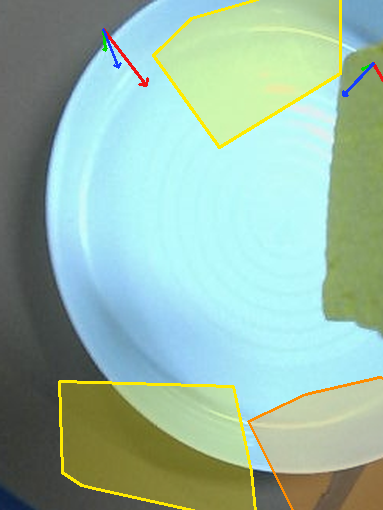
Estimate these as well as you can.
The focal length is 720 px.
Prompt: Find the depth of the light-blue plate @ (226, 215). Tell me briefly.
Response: 27.0 cm.

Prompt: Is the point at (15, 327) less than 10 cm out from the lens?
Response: no

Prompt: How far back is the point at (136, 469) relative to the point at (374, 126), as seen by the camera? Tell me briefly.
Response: Around 12.6 cm deeper.

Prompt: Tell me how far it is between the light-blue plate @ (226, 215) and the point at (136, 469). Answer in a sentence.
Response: It's about 9.7 cm.

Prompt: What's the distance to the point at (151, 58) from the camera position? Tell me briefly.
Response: Around 26.4 cm.

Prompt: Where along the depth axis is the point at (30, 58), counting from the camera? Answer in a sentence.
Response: The depth is 26.3 cm.

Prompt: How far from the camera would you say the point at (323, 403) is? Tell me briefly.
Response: Estimated at 27.0 cm.

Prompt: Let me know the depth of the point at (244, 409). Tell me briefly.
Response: 26.3 cm from the camera.

